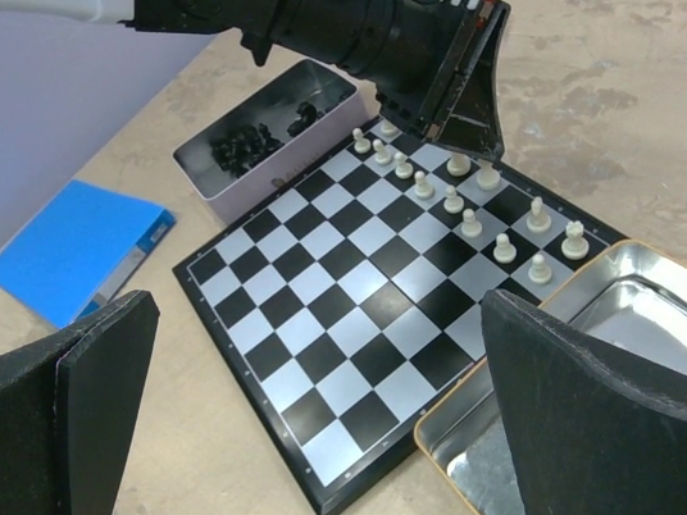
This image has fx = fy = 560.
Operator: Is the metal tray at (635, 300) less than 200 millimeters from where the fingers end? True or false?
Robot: false
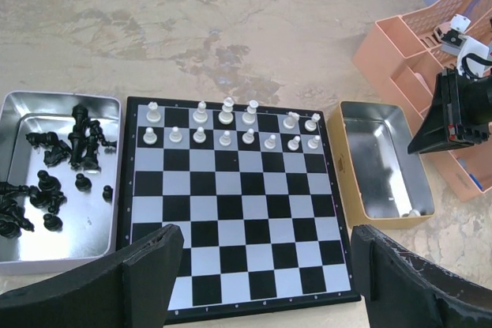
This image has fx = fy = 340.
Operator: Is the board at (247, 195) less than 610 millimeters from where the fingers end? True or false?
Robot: true
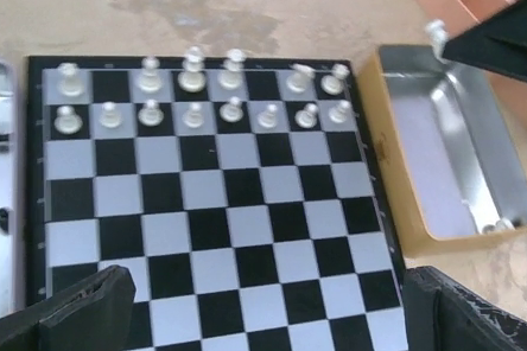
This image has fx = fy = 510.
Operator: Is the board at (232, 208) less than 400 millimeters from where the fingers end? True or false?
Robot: true
